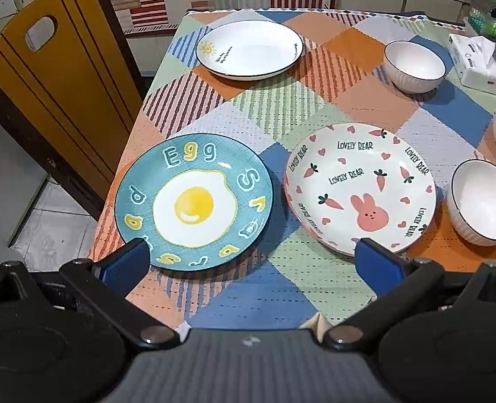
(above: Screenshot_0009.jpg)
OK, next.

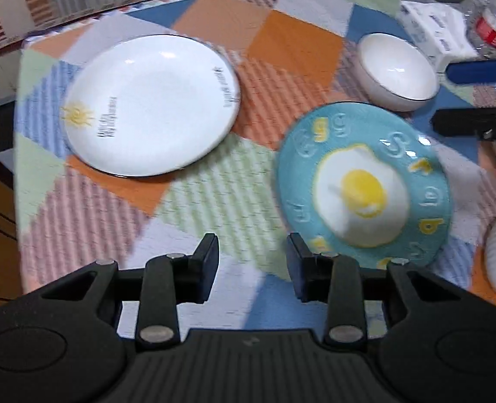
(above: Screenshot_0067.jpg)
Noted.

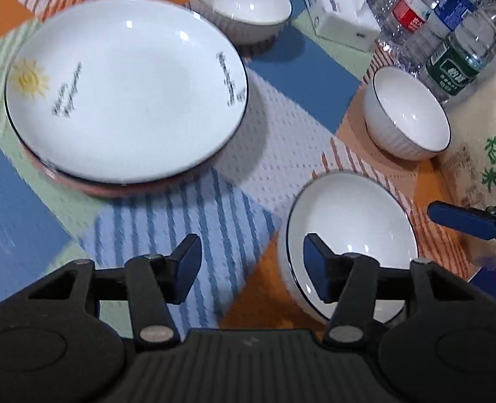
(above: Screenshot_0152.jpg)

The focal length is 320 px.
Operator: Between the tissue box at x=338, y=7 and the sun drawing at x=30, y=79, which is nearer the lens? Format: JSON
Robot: {"value": "sun drawing"}
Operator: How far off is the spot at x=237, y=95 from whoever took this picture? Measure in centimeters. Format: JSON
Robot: {"value_cm": 25.2}
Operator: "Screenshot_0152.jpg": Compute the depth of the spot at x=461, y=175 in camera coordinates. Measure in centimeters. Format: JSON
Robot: {"value_cm": 31.7}
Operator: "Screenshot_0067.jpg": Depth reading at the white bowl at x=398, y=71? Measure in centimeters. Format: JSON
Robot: {"value_cm": 38.1}
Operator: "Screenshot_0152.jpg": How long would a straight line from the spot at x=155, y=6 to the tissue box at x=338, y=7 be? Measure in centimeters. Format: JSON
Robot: {"value_cm": 24.9}
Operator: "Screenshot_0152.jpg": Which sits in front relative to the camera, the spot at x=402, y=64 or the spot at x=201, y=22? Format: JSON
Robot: {"value": "spot at x=201, y=22"}
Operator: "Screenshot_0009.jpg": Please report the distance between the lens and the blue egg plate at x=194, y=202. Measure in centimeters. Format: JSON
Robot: {"value_cm": 40.3}
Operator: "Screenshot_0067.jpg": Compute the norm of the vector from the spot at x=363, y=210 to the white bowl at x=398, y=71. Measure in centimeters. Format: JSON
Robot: {"value_cm": 21.8}
